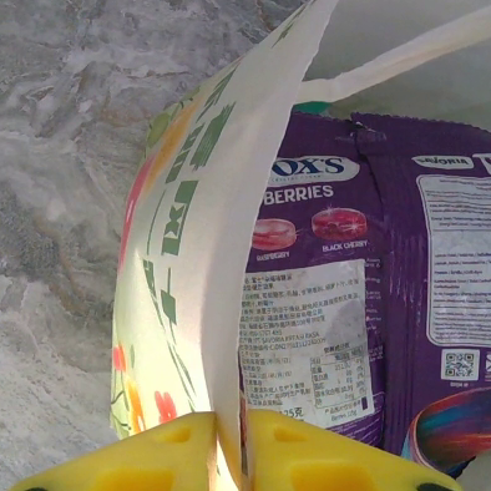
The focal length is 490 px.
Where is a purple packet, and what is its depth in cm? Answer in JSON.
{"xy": [462, 190], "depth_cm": 17.3}
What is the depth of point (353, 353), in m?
0.17
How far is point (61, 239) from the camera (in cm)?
32.2
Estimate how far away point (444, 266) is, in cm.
16.7
